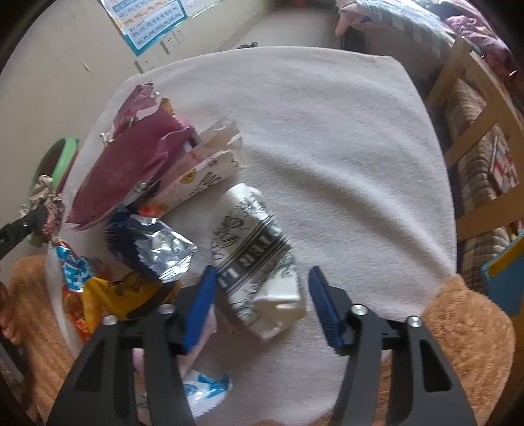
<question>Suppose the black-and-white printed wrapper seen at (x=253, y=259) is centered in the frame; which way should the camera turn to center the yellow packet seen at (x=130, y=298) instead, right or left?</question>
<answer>left</answer>
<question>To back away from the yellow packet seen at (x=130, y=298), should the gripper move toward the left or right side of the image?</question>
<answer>right</answer>
